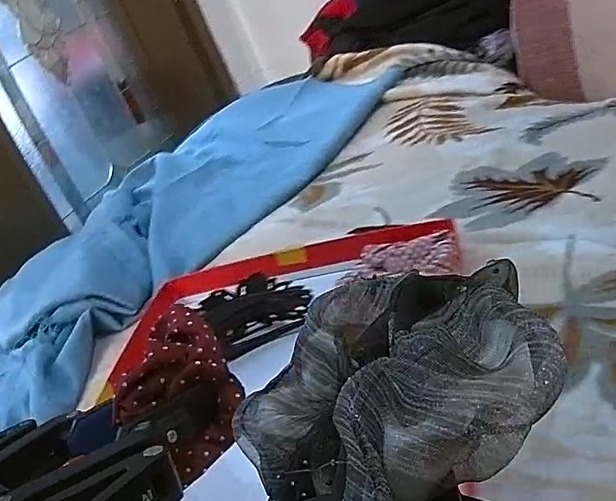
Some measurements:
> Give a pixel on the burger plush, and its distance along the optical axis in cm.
I can't answer that: there isn't a burger plush in the photo.
